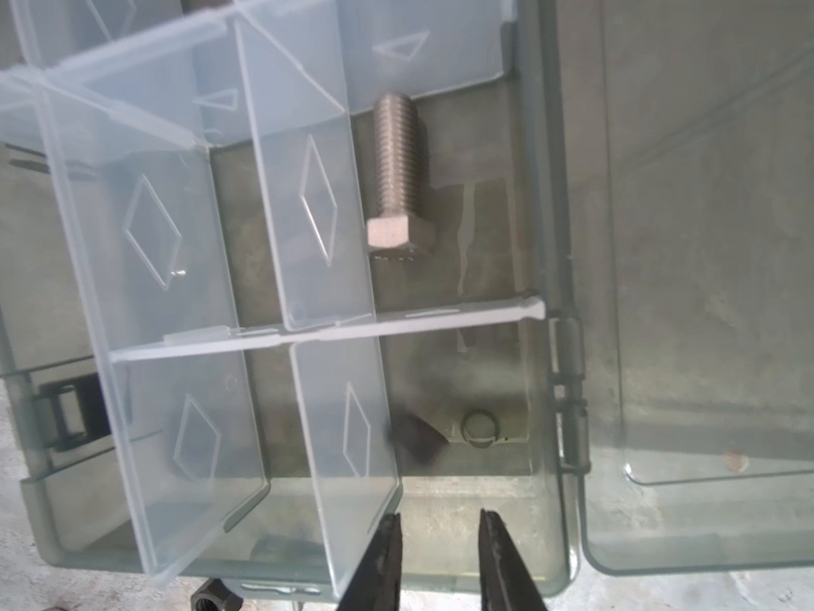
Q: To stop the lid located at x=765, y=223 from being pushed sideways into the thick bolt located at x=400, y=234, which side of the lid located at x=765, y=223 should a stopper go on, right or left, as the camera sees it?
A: left
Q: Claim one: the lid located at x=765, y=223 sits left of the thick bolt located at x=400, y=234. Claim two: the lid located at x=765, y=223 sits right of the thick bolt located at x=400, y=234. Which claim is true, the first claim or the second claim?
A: the second claim
